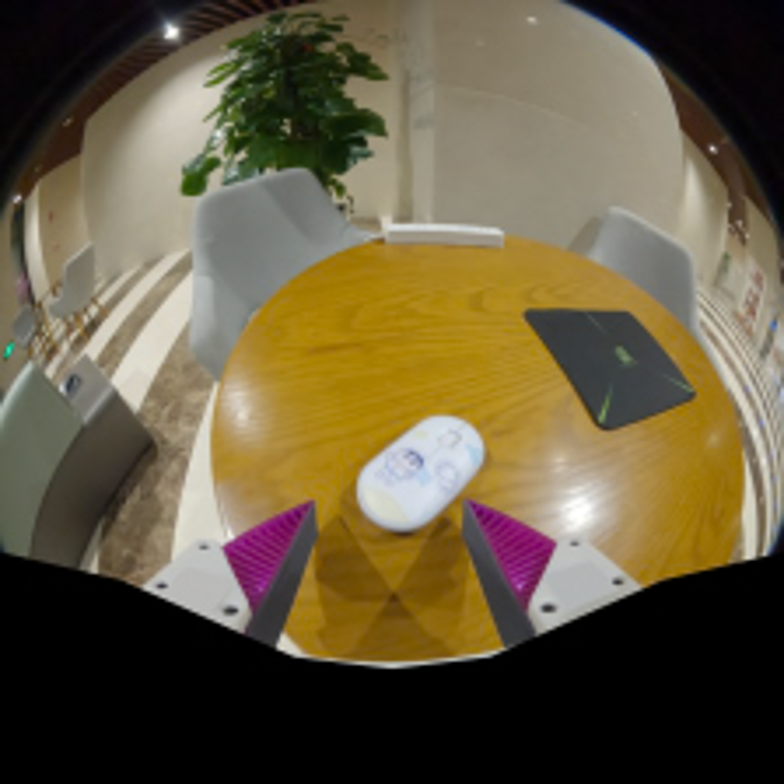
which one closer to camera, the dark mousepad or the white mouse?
The white mouse.

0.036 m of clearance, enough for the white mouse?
No.

